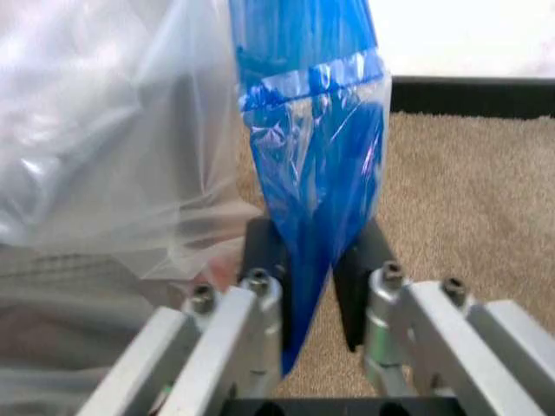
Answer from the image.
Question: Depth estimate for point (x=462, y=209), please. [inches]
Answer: 14.5 inches from the camera.

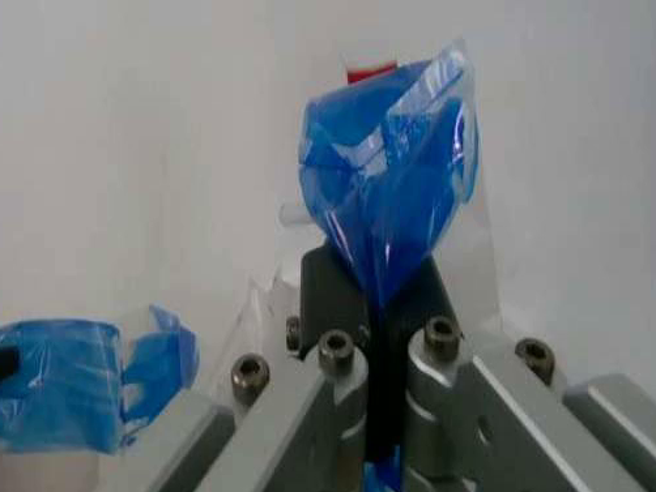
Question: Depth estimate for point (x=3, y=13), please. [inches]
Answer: 23.0 inches from the camera.

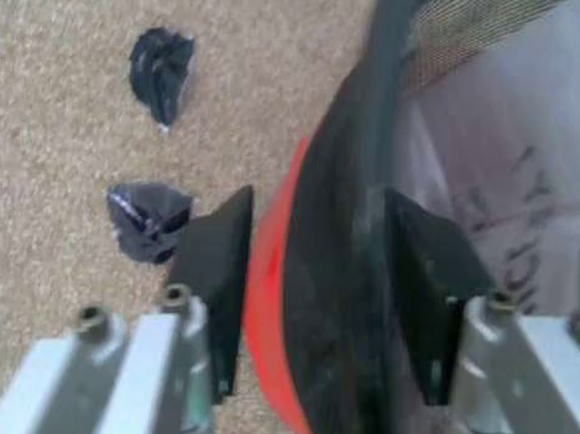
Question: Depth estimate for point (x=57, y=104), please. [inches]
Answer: 11.9 inches from the camera.

